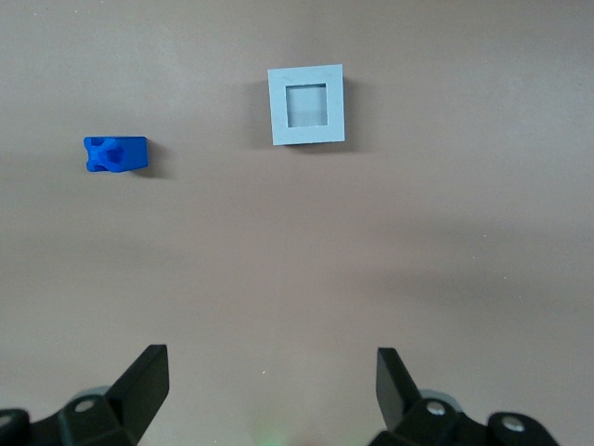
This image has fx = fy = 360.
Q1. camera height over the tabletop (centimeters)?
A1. 53.9 cm.

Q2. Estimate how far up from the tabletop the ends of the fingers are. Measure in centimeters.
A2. 40.1 cm.

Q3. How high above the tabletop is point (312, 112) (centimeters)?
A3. 6.3 cm.

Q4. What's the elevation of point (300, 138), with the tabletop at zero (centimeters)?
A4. 6.6 cm.

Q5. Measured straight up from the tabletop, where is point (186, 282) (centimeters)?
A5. 0.0 cm.

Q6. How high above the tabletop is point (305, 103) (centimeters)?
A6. 6.4 cm.

